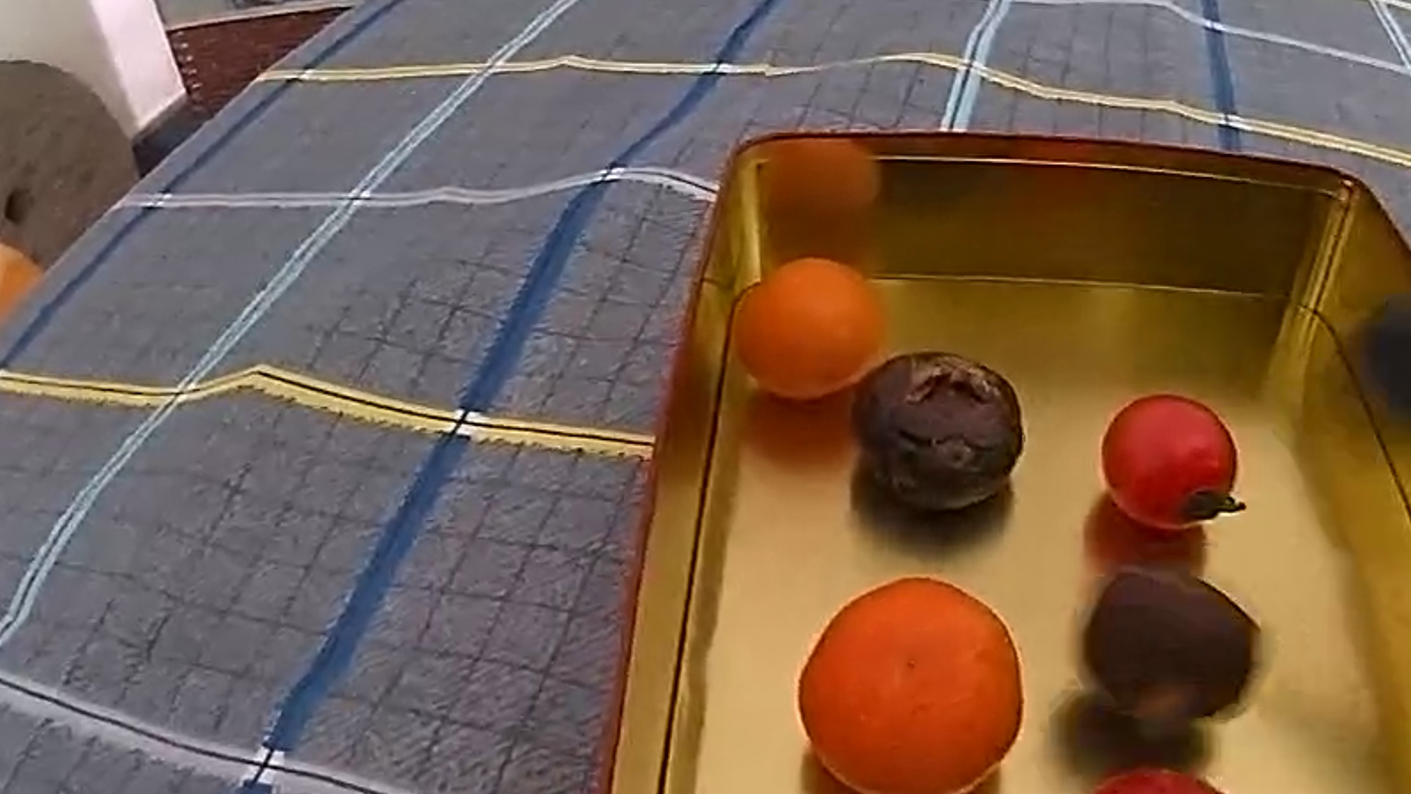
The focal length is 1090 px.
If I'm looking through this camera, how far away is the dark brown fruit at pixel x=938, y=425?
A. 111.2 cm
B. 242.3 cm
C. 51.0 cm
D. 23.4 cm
D
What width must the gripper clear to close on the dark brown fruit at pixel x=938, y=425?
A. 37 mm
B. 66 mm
A
